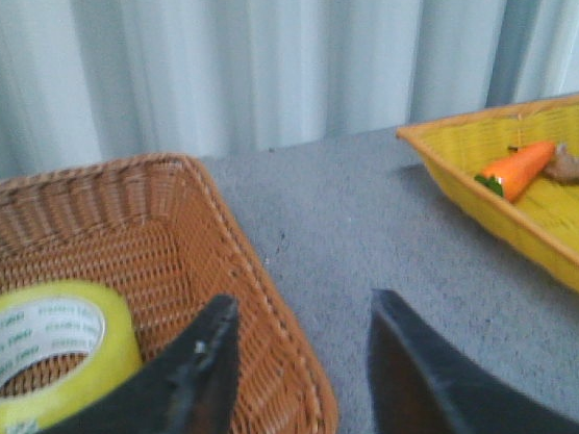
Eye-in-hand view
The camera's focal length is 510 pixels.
Which is nearer to the camera, would you say: the brown wicker basket at (228, 258) or point (182, 107)?

brown wicker basket at (228, 258)

What's the distance between point (345, 321) and the yellow tape roll at (41, 349) (cm)? Roughly is fine.

21

is point (141, 164) behind the yellow tape roll at (41, 349) depth-wise
Write 1 for yes and 0 for no.

1

Which would the camera see as farther away: point (73, 153) or point (55, 254)?

point (73, 153)

